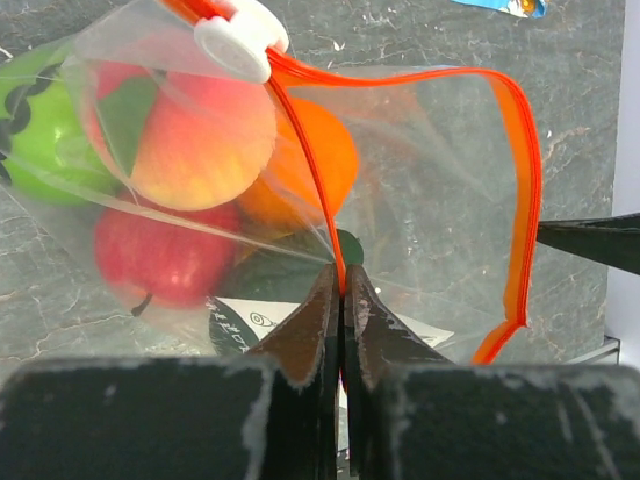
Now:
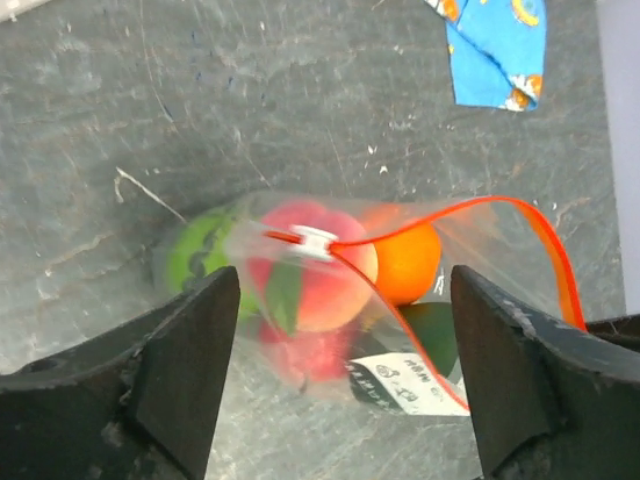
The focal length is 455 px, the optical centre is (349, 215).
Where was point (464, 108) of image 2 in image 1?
[457, 6]
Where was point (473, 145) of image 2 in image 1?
[464, 54]
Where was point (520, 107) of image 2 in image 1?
[525, 13]
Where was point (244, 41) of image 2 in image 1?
out of view
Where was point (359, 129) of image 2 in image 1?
[324, 19]
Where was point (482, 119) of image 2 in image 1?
[478, 22]
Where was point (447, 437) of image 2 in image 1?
hidden
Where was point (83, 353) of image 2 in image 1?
on the gripper
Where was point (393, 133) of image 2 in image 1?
[366, 28]
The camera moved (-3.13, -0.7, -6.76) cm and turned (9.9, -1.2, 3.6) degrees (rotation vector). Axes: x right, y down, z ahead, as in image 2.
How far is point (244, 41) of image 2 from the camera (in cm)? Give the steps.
Match in image 1: out of view, so can't triangulate
Estimated depth ~ 40.6 cm
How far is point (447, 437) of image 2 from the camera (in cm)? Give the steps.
Match in image 1: hidden, so can't triangulate
Estimated depth ~ 49.5 cm
